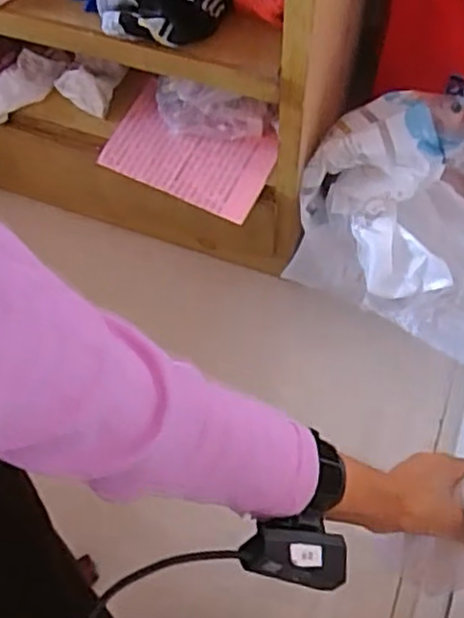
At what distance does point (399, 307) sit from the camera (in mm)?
824

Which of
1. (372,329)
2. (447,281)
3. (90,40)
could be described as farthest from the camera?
(372,329)

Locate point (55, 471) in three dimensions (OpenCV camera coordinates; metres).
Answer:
(-0.086, 0.079, 0.343)

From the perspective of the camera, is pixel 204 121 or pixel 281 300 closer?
pixel 204 121

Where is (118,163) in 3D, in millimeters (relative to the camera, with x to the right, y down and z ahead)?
(-143, -184, 847)

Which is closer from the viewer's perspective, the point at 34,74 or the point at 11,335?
the point at 11,335

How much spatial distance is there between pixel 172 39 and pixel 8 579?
482 millimetres

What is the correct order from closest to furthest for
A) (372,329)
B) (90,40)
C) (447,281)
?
(90,40), (447,281), (372,329)

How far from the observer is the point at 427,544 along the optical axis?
23.76 inches

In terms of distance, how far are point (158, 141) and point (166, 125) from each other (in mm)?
24

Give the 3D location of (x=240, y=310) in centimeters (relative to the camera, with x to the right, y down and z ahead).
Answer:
(1.2, 0.1, 106.3)

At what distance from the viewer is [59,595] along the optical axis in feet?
1.66

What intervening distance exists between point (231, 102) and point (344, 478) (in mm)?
497

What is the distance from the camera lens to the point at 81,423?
1.022 ft

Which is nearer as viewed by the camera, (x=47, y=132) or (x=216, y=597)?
(x=47, y=132)

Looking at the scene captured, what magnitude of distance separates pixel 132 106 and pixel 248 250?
0.27m

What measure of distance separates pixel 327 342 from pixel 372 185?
303 mm

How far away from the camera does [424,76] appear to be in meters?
0.87

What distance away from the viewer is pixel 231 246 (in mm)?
1007

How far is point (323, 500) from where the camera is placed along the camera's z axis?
19.03 inches

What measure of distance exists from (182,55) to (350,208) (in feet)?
0.98

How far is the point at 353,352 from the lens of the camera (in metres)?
1.02

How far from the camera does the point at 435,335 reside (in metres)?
0.87
